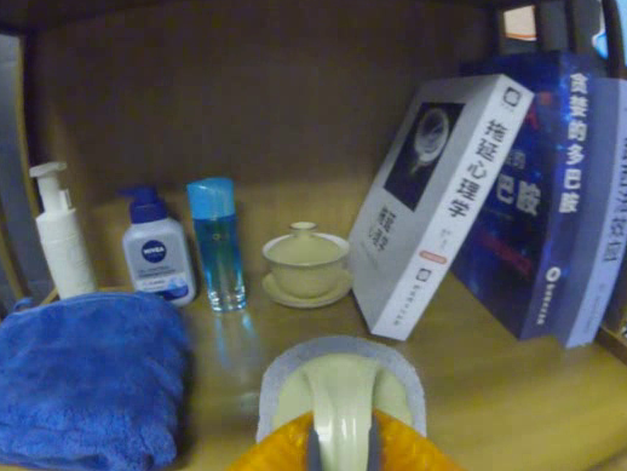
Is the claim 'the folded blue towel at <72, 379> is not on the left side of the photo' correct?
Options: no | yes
no
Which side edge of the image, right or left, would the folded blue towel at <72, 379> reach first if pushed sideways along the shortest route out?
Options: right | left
left
